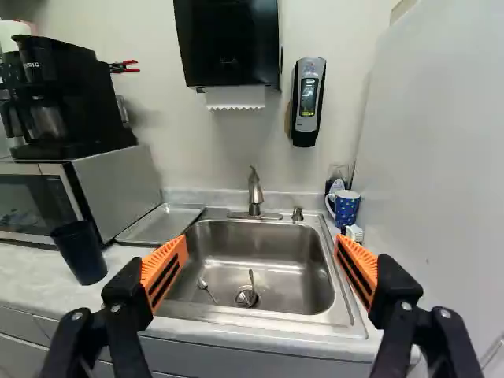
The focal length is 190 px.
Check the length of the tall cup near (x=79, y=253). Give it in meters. 0.182
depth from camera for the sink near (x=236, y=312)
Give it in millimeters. 447
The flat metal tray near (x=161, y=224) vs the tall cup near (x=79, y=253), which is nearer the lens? tall cup
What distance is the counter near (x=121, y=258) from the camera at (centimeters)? 61.9
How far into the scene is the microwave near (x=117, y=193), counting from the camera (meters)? 0.691
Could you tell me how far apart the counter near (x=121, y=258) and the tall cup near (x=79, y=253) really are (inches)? 5.9
